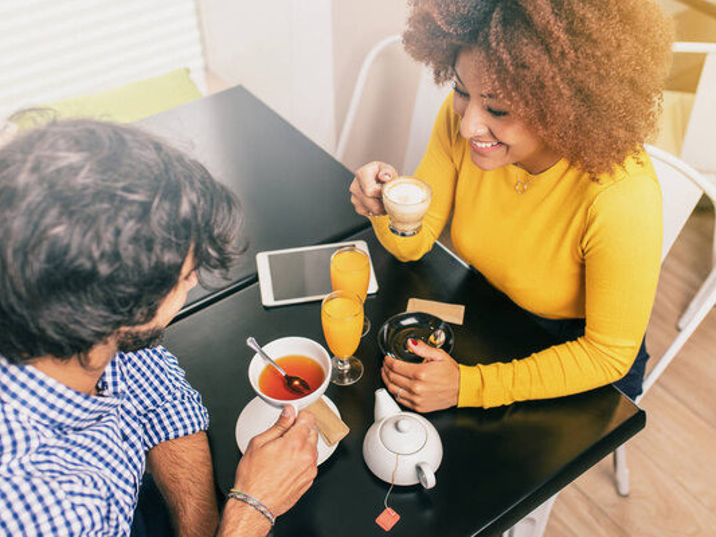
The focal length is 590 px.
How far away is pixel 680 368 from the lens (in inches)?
83.6

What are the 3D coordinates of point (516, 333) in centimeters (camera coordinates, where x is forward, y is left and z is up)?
(116, -31, -13)

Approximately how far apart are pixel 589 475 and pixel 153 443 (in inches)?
54.8

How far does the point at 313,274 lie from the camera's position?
50.3 inches

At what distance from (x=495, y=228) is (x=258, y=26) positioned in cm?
200

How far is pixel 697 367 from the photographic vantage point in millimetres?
2124

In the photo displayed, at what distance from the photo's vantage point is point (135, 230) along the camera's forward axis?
741mm

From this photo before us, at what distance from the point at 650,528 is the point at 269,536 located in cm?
136

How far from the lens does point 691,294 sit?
235cm

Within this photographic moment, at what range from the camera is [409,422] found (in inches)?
36.1

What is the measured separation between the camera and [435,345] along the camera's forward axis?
44.0 inches

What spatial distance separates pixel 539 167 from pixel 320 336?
564 mm

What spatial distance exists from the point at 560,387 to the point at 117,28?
10.1 feet

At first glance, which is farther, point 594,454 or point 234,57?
point 234,57

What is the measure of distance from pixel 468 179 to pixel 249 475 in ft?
2.67

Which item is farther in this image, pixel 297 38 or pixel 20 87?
pixel 20 87

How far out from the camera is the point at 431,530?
34.3 inches

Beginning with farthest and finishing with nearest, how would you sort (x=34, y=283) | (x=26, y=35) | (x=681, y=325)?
(x=26, y=35) → (x=681, y=325) → (x=34, y=283)

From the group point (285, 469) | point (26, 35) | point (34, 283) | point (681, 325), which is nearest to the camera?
point (34, 283)

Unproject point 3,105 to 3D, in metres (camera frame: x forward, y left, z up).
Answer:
(3.04, 1.84, 0.85)

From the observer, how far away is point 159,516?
115 centimetres

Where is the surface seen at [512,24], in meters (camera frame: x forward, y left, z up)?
(0.99, -0.26, 0.41)

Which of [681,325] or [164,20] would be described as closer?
[681,325]
